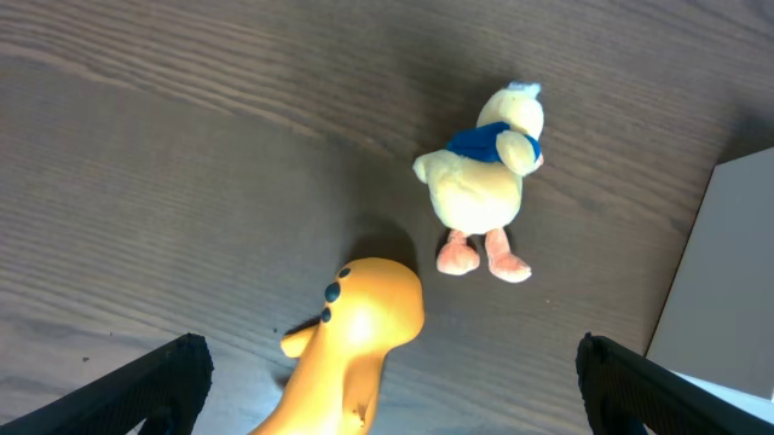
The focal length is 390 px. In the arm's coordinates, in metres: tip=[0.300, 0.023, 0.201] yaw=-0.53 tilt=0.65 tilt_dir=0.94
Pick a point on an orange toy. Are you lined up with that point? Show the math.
Orange toy: pixel (352, 352)
Spot straight below the gripper: (368, 317)
Offset right in the picture ≈ -0.009 m
Offset up in the picture ≈ -0.022 m
Picture right, in the arm's axes = (cos(yaw), sin(yaw)) = (cos(-0.53), sin(-0.53)) = (0.863, -0.506)
Picture up, in the arm's axes = (-sin(yaw), cos(yaw)) = (0.506, 0.863)
Move = offset right * picture right + offset up * picture up = -0.009 * (0.863, -0.506) + (-0.022) * (0.506, 0.863) = (-0.019, -0.014) m
Target = tip + move = (0.300, 0.023) + (-0.019, -0.014) = (0.281, 0.009) m
Length of the move = sqrt((-0.019)^2 + (-0.014)^2) = 0.024 m
Lined up (within 0.02 m)? 0.024 >= 0.02, so no
